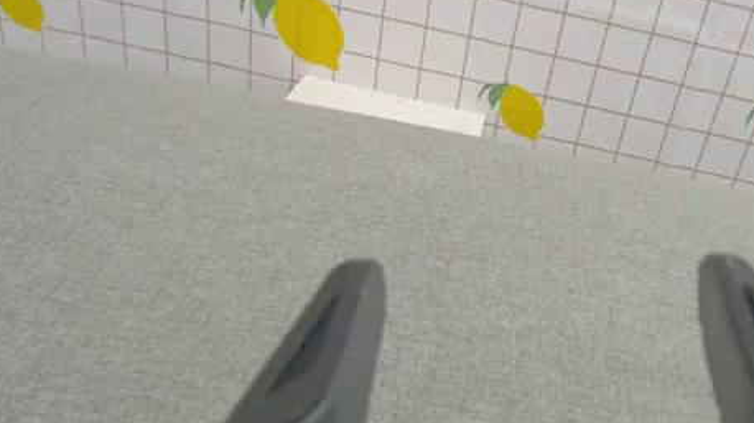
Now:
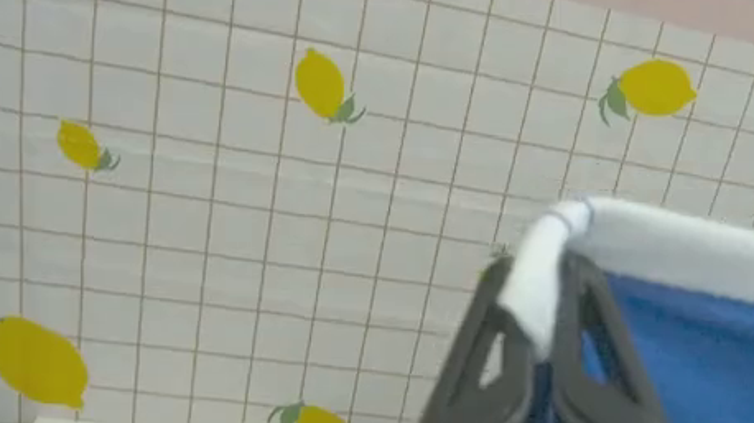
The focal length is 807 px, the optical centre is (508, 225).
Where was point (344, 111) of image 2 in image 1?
out of view
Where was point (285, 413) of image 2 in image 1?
[493, 90]
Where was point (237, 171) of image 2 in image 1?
out of view
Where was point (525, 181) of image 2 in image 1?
out of view
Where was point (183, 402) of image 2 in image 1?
[412, 72]
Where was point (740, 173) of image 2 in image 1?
out of view
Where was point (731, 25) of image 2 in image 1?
out of view
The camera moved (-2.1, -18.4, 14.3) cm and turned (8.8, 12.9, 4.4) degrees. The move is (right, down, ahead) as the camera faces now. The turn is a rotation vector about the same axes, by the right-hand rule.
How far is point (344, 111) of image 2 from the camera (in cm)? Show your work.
Same point in image 1: out of view, so can't triangulate
Depth by eye ≈ 66.3 cm
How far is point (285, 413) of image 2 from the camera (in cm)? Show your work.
Same point in image 1: (493, 90)
Lens distortion: small
With the camera's turn undone = (493, 90) rotated by (-8.8, -12.9, -4.4) degrees = (303, 222)
Shift in y = 222 − 413 = -191 px
Pixels from centre = 222 − 225 = -3 px
Depth = (focal length × move down − pixels from centre × move ahead) ÷ shift = (807 × (-18.4) − (-3) × 14.3) ÷ (-191) = (-14848.8 − (-42.9)) ÷ (-191) = -14805.9 ÷ (-191) = 77.5 cm
